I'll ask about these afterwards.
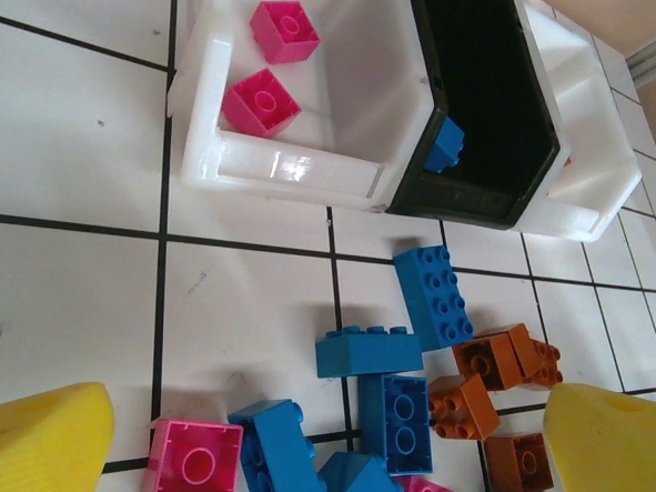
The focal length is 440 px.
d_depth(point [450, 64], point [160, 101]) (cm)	13.4
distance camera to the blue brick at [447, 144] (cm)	30.7
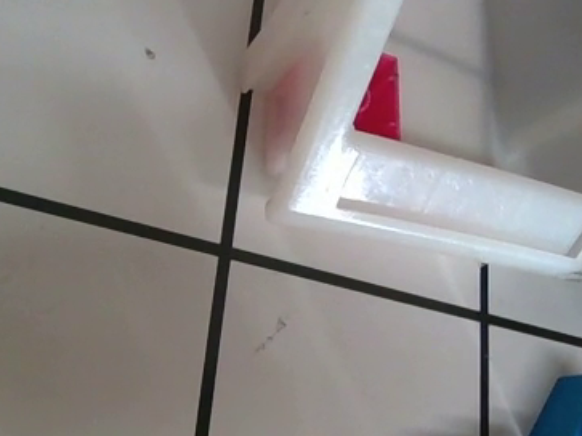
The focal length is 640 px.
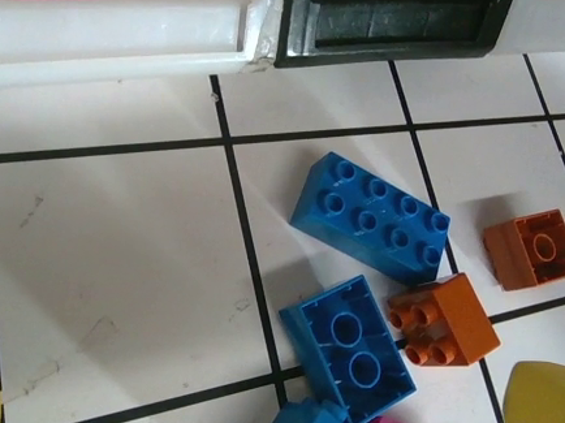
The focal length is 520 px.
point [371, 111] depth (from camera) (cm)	25.9
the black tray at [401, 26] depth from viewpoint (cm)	23.0
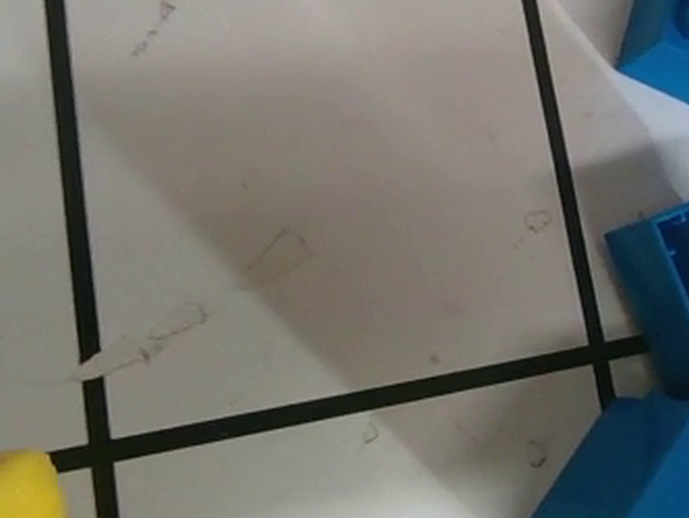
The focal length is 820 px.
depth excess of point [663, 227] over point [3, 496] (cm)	6.7
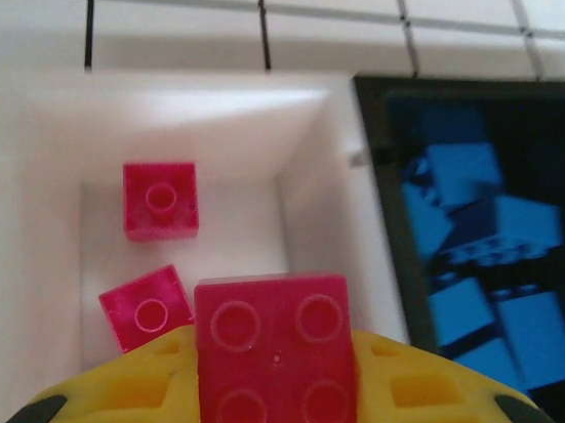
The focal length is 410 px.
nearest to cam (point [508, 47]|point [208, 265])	point [208, 265]
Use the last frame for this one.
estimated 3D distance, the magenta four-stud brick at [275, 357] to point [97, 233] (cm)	14.8
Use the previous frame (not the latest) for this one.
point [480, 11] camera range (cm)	17.8
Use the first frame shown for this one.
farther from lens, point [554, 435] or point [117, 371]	point [117, 371]
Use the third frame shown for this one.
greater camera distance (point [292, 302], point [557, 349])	point [557, 349]
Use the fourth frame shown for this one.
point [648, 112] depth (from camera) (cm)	18.3
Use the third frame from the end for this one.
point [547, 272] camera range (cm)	25.2
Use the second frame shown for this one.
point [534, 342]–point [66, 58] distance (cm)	18.6
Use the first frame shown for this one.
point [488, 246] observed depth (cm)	35.2
